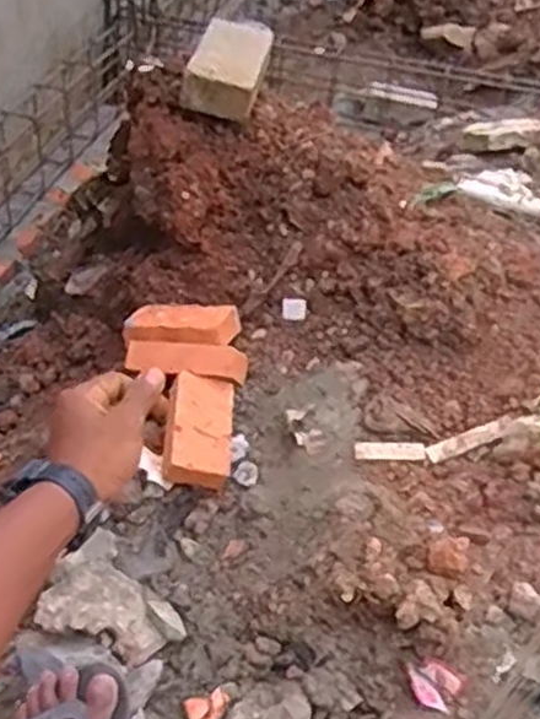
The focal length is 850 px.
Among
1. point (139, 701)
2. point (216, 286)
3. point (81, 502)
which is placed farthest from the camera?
point (216, 286)

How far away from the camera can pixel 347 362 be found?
4.027 ft

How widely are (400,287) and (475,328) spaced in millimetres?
116

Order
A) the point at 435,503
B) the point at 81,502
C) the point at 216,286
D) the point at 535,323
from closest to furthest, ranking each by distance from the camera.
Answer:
the point at 81,502
the point at 435,503
the point at 535,323
the point at 216,286

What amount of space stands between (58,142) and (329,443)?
67.71 inches

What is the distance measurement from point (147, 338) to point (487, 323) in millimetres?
481

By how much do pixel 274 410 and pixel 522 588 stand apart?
1.312 feet

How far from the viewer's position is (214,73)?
1.392 m

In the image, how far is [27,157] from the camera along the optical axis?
2.337m

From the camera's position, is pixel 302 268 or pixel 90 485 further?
pixel 302 268

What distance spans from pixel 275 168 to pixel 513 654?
80.8 centimetres

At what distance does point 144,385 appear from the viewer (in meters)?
0.664

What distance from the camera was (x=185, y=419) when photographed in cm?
113.1

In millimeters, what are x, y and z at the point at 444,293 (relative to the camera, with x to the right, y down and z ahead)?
(236, -87, 1203)

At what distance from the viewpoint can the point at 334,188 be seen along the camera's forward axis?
131.8 cm

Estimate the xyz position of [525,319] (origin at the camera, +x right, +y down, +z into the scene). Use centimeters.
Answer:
(35.2, -5.3, 122.9)

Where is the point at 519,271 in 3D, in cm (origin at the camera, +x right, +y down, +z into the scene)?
(35.1, -12.2, 126.0)

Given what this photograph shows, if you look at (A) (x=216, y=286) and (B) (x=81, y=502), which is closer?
(B) (x=81, y=502)

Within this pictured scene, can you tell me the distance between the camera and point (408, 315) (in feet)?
3.956

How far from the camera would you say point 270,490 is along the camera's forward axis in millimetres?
1104

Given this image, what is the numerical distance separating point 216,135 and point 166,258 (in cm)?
21.6

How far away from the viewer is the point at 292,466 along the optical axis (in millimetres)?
1125

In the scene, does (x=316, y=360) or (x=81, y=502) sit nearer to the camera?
(x=81, y=502)
